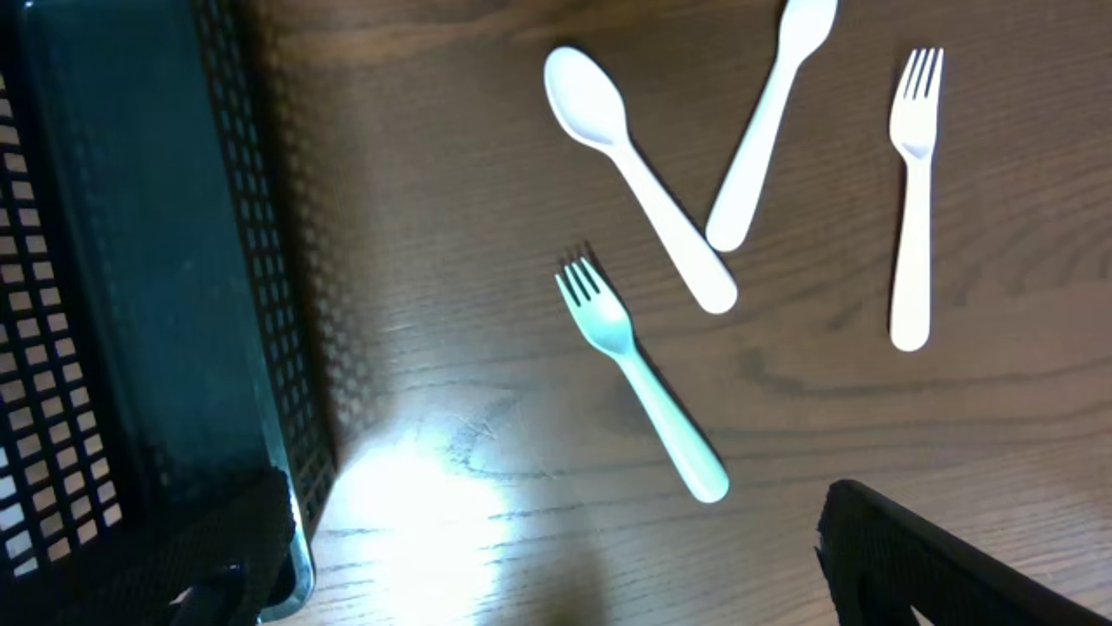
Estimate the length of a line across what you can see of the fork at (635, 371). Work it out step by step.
Actual size ≈ 15.8 cm
Edges: (567, 264), (717, 499)
Apparent size = √((717 - 567)² + (499 - 264)²) = 279 px
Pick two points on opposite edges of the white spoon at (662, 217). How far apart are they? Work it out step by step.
Actual size ≈ 15.9 cm
Edges: (553, 53), (724, 311)
Apparent size = √((724 - 553)² + (311 - 53)²) = 310 px
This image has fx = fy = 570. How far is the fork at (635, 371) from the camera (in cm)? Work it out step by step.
Depth = focal length · actual size / apparent size = 570 · 15.8 / 279 = 32.3 cm
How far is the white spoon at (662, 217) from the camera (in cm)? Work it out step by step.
Depth = focal length · actual size / apparent size = 570 · 15.9 / 310 = 29.2 cm
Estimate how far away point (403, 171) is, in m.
0.288
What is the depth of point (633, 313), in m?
0.306
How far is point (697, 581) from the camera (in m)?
0.332
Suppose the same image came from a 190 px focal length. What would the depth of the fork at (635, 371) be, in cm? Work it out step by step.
Depth = focal length · actual size / apparent size = 190 · 15.8 / 279 = 10.8 cm
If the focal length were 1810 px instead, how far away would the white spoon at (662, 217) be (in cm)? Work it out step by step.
Depth = focal length · actual size / apparent size = 1810 · 15.9 / 310 = 92.8 cm
